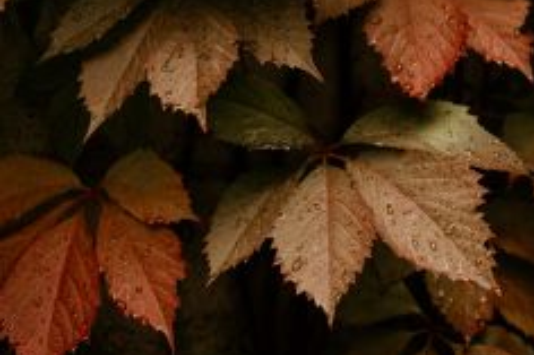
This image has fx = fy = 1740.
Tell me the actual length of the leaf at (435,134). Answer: 9.8 cm.
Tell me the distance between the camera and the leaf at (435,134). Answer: About 100.3 cm from the camera.
